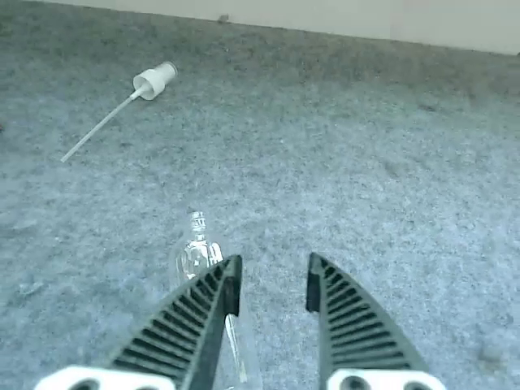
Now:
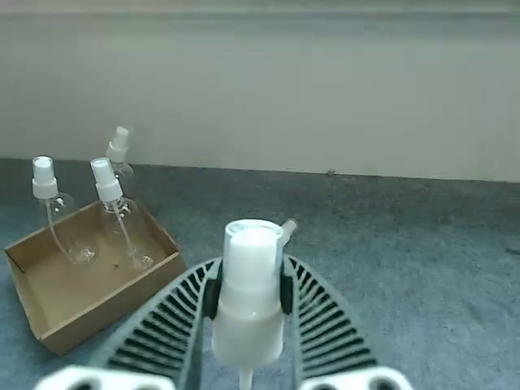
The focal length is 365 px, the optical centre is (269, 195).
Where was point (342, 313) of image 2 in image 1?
on the gripper
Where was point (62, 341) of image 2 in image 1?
out of view
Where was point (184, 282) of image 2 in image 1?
on the gripper
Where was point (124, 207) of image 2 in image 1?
out of view
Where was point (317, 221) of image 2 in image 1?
[204, 71]
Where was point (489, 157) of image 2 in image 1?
[406, 11]
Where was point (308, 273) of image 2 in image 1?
on the gripper
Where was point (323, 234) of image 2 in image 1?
[212, 86]
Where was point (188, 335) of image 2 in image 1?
on the gripper
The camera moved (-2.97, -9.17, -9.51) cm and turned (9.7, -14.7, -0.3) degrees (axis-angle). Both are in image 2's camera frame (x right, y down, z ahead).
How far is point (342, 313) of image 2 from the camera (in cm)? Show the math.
Match in image 1: it moves with the camera, so can't triangulate
Depth by eye ~ 9.7 cm
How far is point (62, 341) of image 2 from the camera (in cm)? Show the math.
Match in image 1: out of view, so can't triangulate
Depth by eye ~ 35.9 cm
